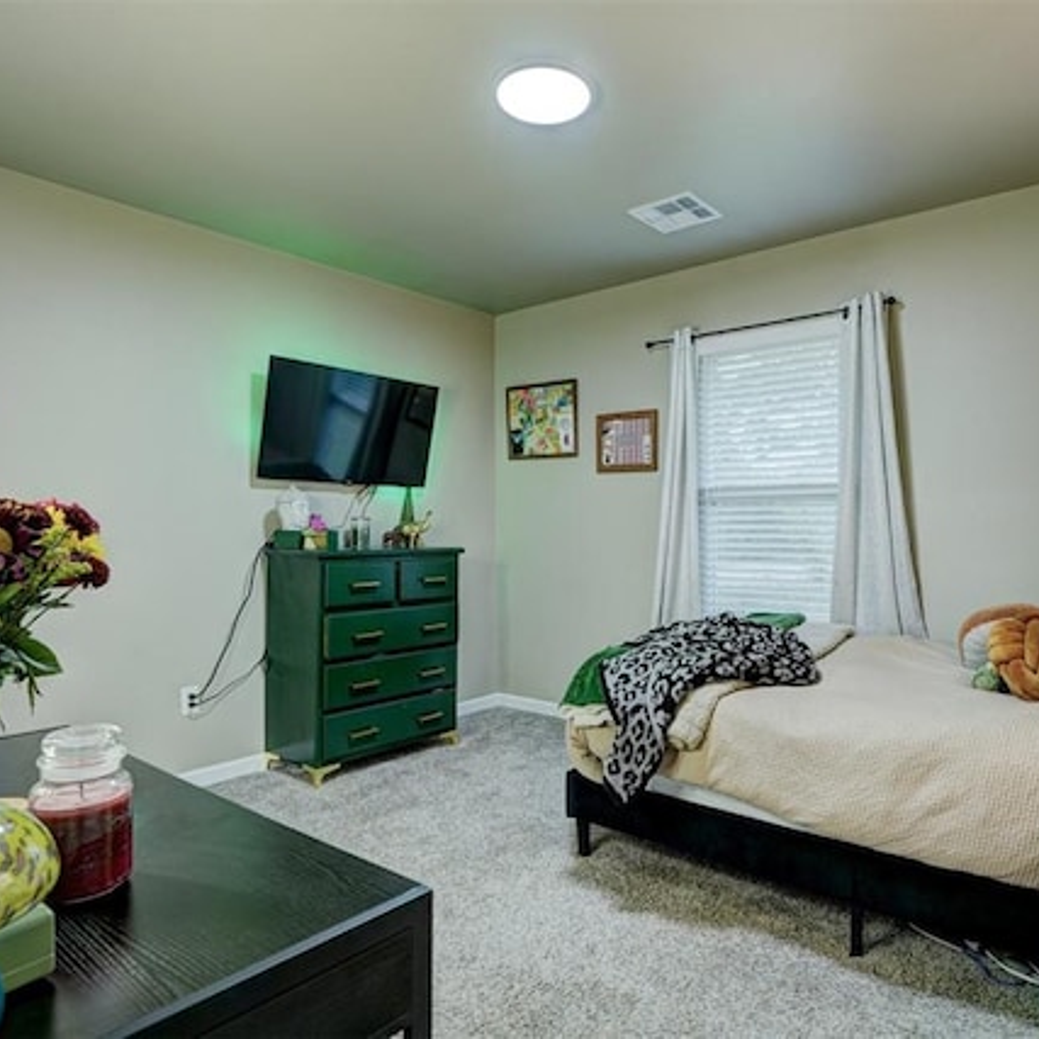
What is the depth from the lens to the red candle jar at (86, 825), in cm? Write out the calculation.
Edges: (64, 727), (100, 899)
Physical size parallel to the image plane ~ 22.8 cm
Size in pixels = sqrt((100 - 64)**2 + (899 - 727)**2) = 176 px
Focal length ~ 740 px
Depth = focal length * physical size / size in pixels = 740 * 22.8 / 176 = 95.9 cm
